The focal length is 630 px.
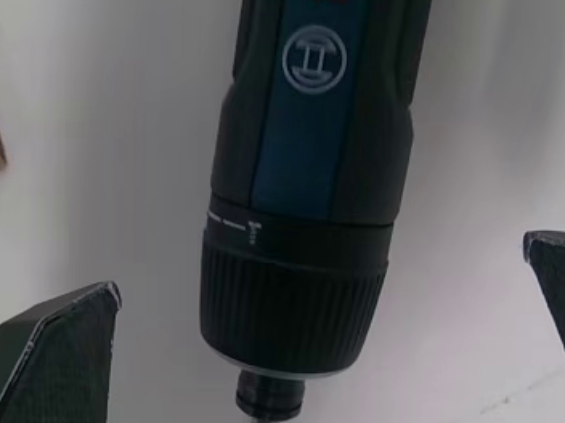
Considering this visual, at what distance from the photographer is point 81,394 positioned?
0.280ft

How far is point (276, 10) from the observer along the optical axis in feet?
0.353

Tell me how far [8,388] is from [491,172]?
100mm

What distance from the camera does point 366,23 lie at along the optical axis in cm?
10.6

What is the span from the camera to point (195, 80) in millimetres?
141

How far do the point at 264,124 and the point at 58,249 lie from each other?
0.071m

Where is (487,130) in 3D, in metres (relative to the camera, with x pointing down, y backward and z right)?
(-0.017, -0.130, 0.042)

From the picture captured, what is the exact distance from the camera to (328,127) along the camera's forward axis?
0.109m

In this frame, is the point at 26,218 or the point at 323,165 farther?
the point at 26,218

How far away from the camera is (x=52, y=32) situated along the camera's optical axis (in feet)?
0.473

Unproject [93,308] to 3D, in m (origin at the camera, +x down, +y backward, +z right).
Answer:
(0.016, -0.103, -0.031)

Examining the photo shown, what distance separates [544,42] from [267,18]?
0.190 feet

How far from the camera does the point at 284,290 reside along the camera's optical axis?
115 mm

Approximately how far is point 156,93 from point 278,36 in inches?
1.74

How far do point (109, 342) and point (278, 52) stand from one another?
6.0cm

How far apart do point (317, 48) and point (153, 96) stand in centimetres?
5.0

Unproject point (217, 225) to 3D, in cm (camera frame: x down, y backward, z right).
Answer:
(0.3, -11.7, -1.2)

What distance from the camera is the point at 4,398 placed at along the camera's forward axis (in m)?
0.067

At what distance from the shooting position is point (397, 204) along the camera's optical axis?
116 millimetres
